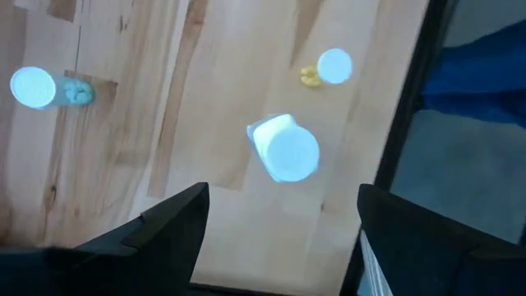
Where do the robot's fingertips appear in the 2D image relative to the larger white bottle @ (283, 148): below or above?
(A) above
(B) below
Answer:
B
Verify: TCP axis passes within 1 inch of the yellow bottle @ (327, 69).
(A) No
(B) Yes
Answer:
A
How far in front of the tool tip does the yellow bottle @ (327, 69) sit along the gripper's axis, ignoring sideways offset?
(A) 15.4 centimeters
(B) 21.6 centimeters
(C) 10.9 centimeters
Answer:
C
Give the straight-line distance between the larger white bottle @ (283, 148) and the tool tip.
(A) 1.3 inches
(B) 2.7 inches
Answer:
B
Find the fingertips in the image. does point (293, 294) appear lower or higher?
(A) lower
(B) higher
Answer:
A
